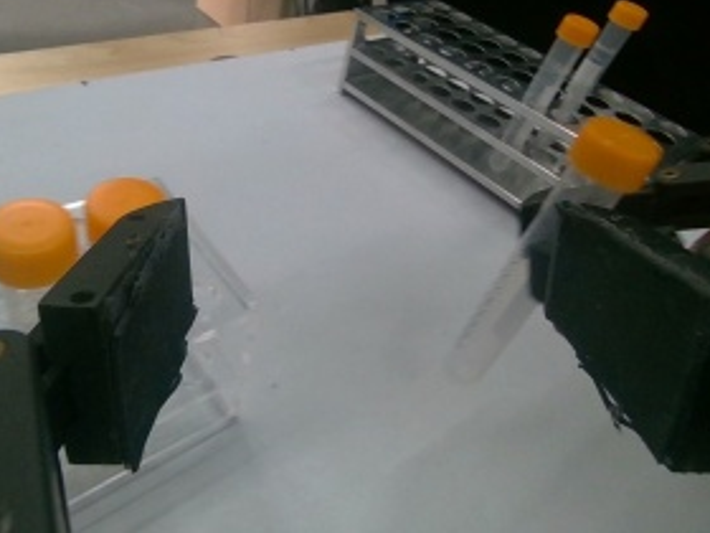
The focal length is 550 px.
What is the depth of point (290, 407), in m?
0.242
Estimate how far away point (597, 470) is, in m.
0.248
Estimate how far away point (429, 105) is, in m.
0.431
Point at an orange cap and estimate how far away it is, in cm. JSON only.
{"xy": [29, 242], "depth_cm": 12.4}
